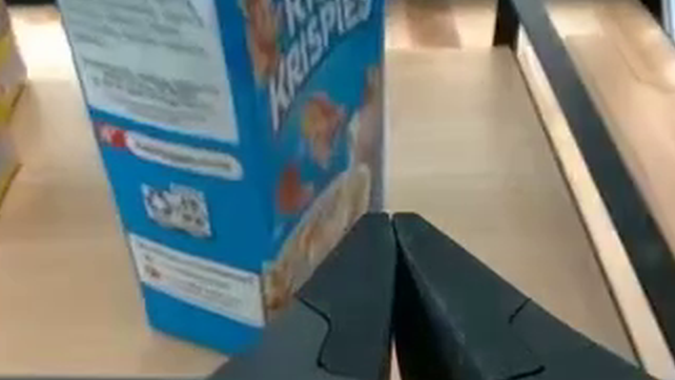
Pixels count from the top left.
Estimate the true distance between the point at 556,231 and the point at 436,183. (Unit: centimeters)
Measured point to point, the point at 556,231 and the point at 436,183 are 4 cm apart.
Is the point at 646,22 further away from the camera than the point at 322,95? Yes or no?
yes
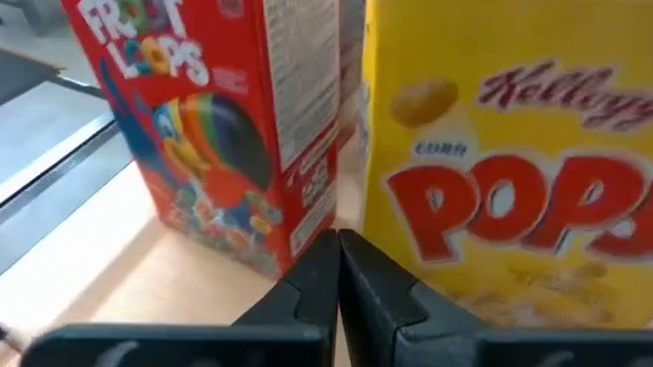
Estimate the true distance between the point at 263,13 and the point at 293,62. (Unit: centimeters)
Measured point to point, the point at 263,13 and the point at 293,62 are 2 cm apart.
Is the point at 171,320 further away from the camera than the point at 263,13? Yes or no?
yes
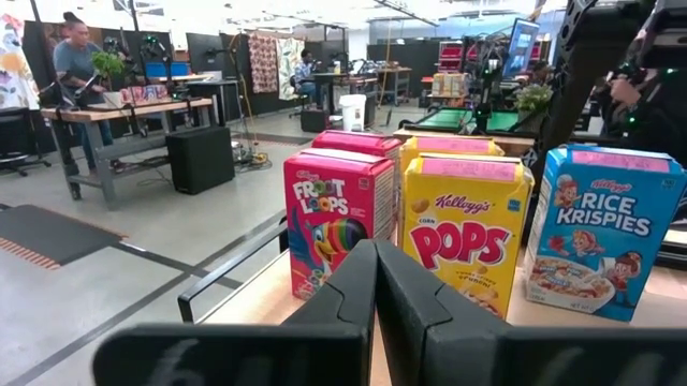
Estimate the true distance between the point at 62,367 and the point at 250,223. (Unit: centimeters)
Measured point to point, the point at 62,367 and the point at 250,223 are 151 cm apart.
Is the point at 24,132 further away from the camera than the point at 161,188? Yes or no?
yes
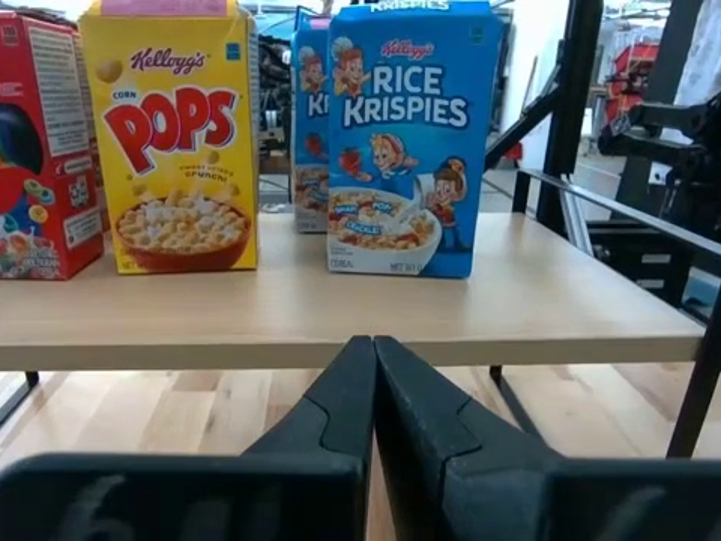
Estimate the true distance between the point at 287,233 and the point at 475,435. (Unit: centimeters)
Measured point to point, the point at 287,233 and the point at 475,435 are 27 cm apart.
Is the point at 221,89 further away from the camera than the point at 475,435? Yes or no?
yes
